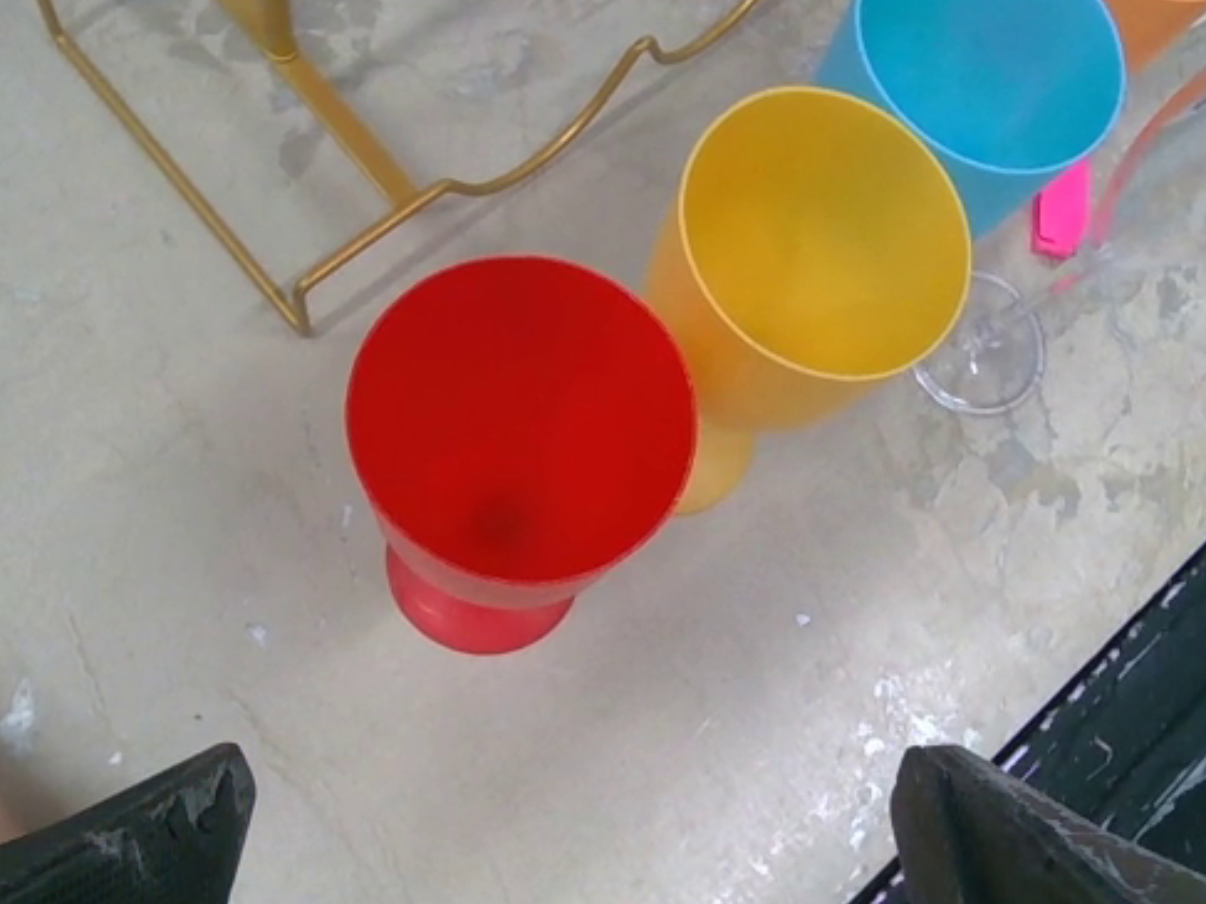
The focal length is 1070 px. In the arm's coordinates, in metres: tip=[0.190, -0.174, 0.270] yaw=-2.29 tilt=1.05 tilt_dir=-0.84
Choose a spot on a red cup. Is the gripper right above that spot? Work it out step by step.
Red cup: at (521, 417)
Where the gripper would land: (480, 795)
Offset right in the picture ~ 0.002 m
Offset up in the picture ~ 0.110 m
Picture right, in the arm's axes = (cos(yaw), sin(yaw)) = (cos(-2.29), sin(-2.29)) = (-0.659, -0.752)
Picture up, in the arm's axes = (-sin(yaw), cos(yaw)) = (0.752, -0.659)
Move = offset right * picture right + offset up * picture up = 0.002 * (-0.659, -0.752) + 0.110 * (0.752, -0.659) = (0.081, -0.074) m
Target = tip + move = (0.190, -0.174) + (0.081, -0.074) = (0.271, -0.248) m
Distance to move = sqrt(0.081**2 + (-0.074)**2) = 0.110 m
Lined up (within 0.02 m)? 0.110 >= 0.02, so no
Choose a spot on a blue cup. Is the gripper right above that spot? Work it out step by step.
Blue cup: at (986, 58)
Where the gripper would land: (480, 795)
Offset right in the picture ~ 0.148 m
Offset up in the picture ~ 0.236 m
Picture right, in the arm's axes = (cos(yaw), sin(yaw)) = (cos(-2.29), sin(-2.29)) = (-0.659, -0.752)
Picture up, in the arm's axes = (-sin(yaw), cos(yaw)) = (0.752, -0.659)
Move = offset right * picture right + offset up * picture up = 0.148 * (-0.659, -0.752) + 0.236 * (0.752, -0.659) = (0.080, -0.267) m
Target = tip + move = (0.190, -0.174) + (0.080, -0.267) = (0.270, -0.441) m
Distance to move = sqrt(0.080**2 + (-0.267)**2) = 0.279 m
Lined up (within 0.02 m)? 0.279 >= 0.02, so no
